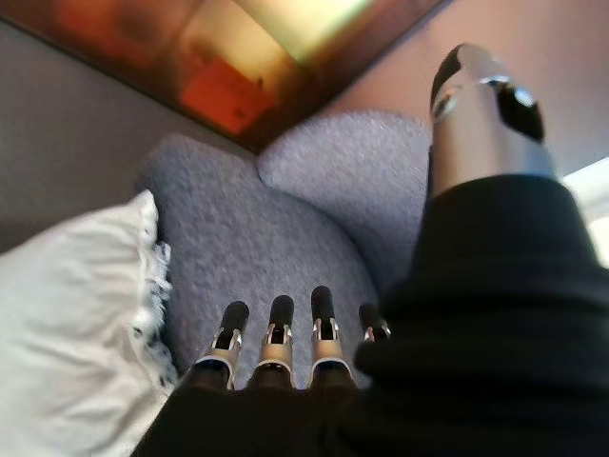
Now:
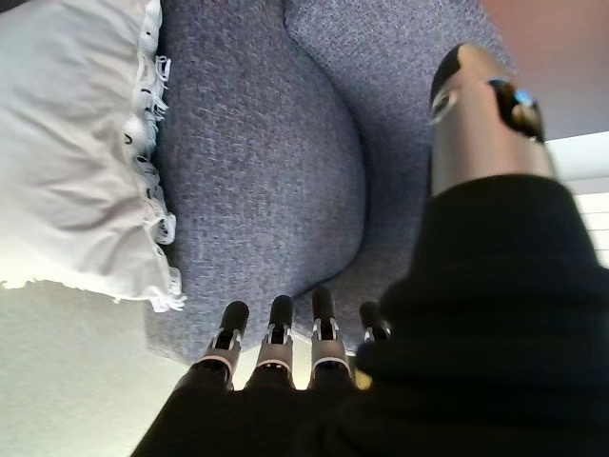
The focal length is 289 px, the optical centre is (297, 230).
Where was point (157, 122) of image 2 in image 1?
[164, 301]
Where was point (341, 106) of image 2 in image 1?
[326, 222]
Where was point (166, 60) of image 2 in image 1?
[165, 244]
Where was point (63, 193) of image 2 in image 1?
[76, 416]
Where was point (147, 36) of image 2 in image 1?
[146, 233]
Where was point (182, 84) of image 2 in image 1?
[182, 263]
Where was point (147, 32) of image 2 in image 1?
[145, 230]
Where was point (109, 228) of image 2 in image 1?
[127, 437]
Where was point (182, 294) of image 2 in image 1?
out of view
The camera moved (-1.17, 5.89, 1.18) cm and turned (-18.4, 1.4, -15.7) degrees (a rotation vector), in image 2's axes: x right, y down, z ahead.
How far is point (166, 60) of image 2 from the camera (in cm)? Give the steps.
Same point in image 1: (165, 244)
Lens distortion: small
With the camera's turn undone = (165, 244) rotated by (18.4, -1.4, 15.7) degrees = (163, 109)
Shift in y = 109 − 60 = 49 px
Pixels from centre = 109 − 230 = -121 px
Depth = (focal length × move down − pixels from centre × move ahead) / shift = (289 × 5.89 − (-121) × 1.18) / 49 = (1702.21 − (-142.78)) / 49 = 1844.99 / 49 = 37.7 cm
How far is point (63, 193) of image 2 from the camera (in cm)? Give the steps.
Same point in image 1: (76, 416)
Lens distortion: small
With the camera's turn undone = (76, 416) rotated by (18.4, -1.4, 15.7) degrees = (62, 249)
Shift in y = 249 − 193 = 56 px
Pixels from centre = 249 − 230 = 19 px
Depth = (focal length × move down − pixels from centre × move ahead) / shift = (289 × 5.89 − 19 × 1.18) / 56 = (1702.21 − 22.42) / 56 = 1679.79 / 56 = 30.0 cm
